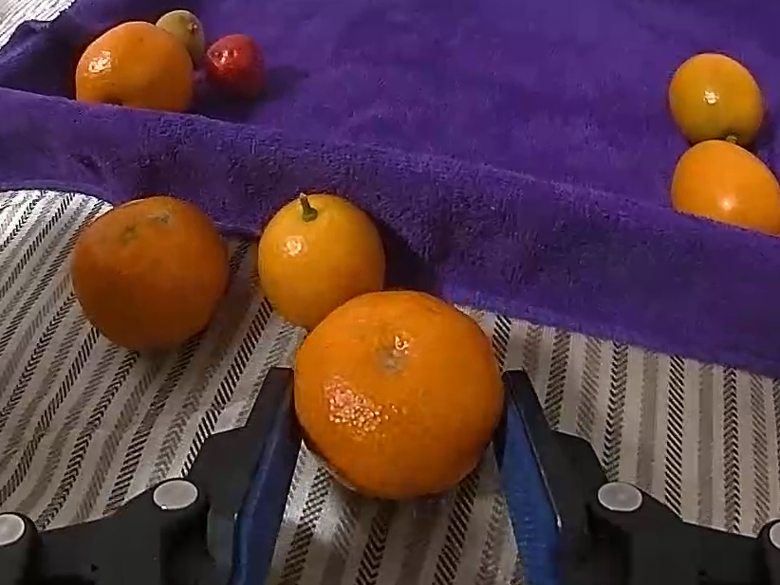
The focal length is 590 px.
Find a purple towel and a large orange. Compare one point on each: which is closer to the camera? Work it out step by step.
Purple towel: at (473, 69), depth ≈ 21.7 cm
Large orange: at (399, 381), depth ≈ 9.9 cm
Depths: 9.9 < 21.7
Closer: large orange
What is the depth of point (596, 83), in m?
0.208
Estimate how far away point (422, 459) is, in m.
0.097
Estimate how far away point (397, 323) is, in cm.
10.6
